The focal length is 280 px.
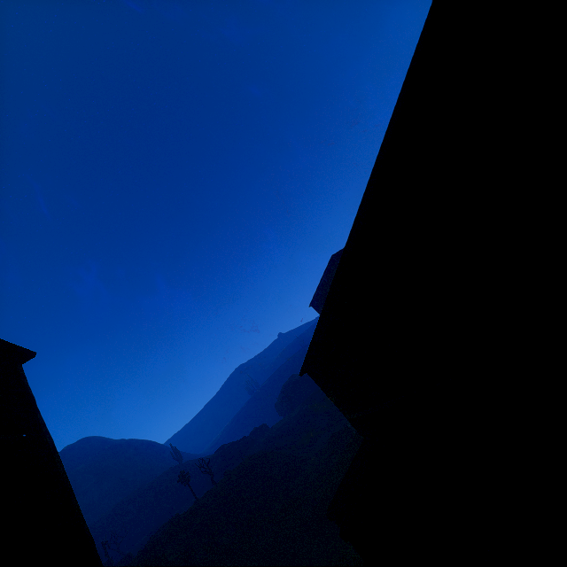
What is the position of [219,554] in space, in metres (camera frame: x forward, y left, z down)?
(18.69, 4.23, 17.84)

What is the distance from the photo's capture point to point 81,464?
62188 millimetres

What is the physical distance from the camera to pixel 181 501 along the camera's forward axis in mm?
42969

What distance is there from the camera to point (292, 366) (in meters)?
79.1

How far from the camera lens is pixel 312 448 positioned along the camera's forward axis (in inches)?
1430

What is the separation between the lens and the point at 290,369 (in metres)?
78.6

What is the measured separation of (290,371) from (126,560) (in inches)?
2072

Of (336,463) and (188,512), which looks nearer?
(336,463)

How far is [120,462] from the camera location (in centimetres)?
6028

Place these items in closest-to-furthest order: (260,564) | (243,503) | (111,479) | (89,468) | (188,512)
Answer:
(260,564) < (243,503) < (188,512) < (111,479) < (89,468)

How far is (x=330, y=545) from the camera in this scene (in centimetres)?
1551

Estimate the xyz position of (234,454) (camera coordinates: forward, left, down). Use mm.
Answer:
(42156, 7311, 25360)

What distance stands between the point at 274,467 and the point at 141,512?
92.6 ft

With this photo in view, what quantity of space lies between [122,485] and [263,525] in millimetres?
46145

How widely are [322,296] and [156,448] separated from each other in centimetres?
6799

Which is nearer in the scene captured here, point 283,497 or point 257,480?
point 283,497

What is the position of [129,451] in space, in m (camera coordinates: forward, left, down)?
(65.19, 35.34, 38.60)

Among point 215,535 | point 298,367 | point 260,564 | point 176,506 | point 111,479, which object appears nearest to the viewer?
point 260,564

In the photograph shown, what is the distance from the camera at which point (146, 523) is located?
40656 mm

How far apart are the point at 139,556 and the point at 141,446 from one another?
5563cm

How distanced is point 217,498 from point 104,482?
143 ft

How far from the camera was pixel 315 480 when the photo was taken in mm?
22141

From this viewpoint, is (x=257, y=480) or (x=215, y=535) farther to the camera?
(x=257, y=480)
